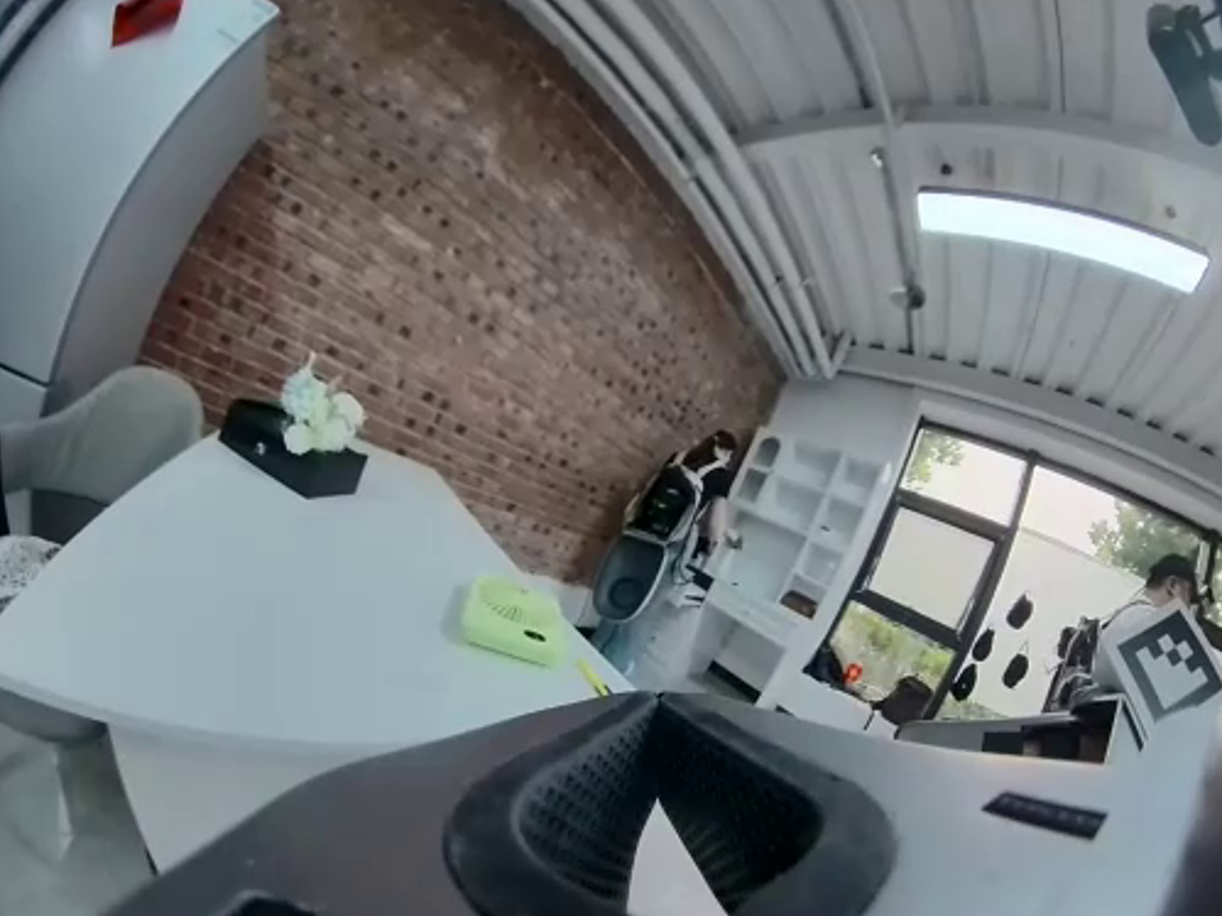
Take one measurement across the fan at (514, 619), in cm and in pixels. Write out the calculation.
Real span ≈ 12.4 cm
Edges: (467, 604), (565, 635)
Span in pixels = √((565 - 467)² + (635 - 604)²) = 103 px
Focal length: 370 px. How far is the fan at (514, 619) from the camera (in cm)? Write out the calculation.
Depth = focal length × real span / span in pixels = 370 × 12.4 / 103 = 44.5 cm
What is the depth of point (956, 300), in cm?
169.3
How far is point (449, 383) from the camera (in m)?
1.272
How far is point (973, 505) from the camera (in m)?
2.270
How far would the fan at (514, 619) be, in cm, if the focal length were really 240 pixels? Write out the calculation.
Depth = focal length × real span / span in pixels = 240 × 12.4 / 103 = 28.9 cm
